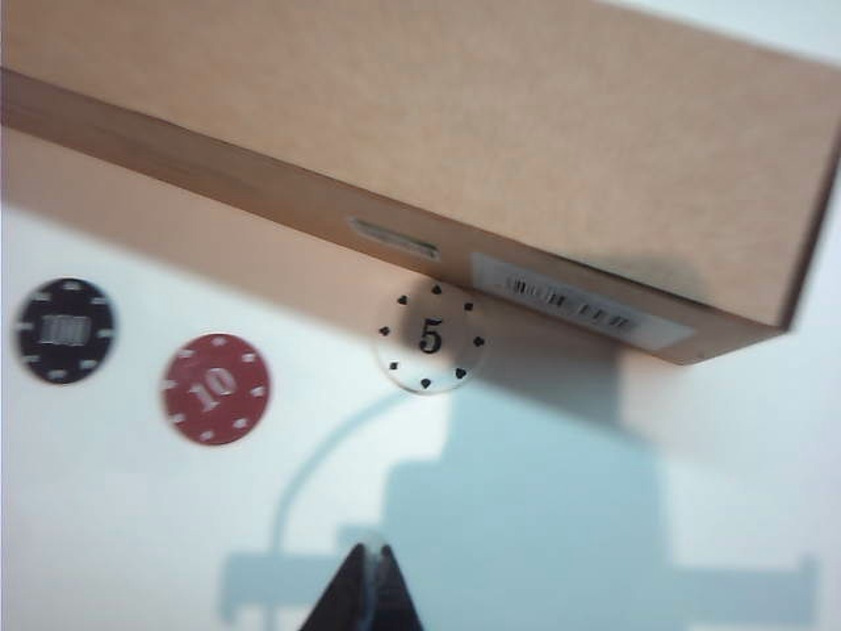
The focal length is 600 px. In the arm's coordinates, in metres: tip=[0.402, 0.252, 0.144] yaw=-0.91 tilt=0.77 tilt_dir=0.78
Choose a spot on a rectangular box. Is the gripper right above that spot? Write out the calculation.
Rectangular box: pixel (432, 130)
Spot straight below the gripper: (438, 493)
Gap right in the picture ≈ 0.005 m
Gap up in the picture ≈ 0.088 m
Picture right, in the arm's axes = (cos(yaw), sin(yaw)) = (cos(-0.91), sin(-0.91)) = (0.614, -0.790)
Picture up, in the arm's axes = (-sin(yaw), cos(yaw)) = (0.790, 0.614)
Move = gap right × picture right + gap up × picture up = 0.005 × (0.614, -0.790) + 0.088 × (0.790, 0.614) = (0.073, 0.050) m
Target = tip + move = (0.402, 0.252) + (0.073, 0.050) = (0.475, 0.302) m
Distance to move = √(0.073² + 0.050²) = 0.088 m
Lined up (within 0.02 m)? 0.088 ≥ 0.02, so no
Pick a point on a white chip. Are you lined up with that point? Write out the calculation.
White chip: pixel (430, 339)
Spot straight below the gripper: (438, 493)
Gap right in the picture ≈ -0.003 m
Gap up in the picture ≈ 0.049 m
Picture right, in the arm's axes = (cos(yaw), sin(yaw)) = (cos(-0.91), sin(-0.91)) = (0.614, -0.790)
Picture up, in the arm's axes = (-sin(yaw), cos(yaw)) = (0.790, 0.614)
Move = gap right × picture right + gap up × picture up = -0.003 × (0.614, -0.790) + 0.049 × (0.790, 0.614) = (0.037, 0.032) m
Target = tip + move = (0.402, 0.252) + (0.037, 0.032) = (0.439, 0.284) m
Distance to move = √(0.037² + 0.032²) = 0.049 m
Lined up (within 0.02 m)? 0.049 ≥ 0.02, so no
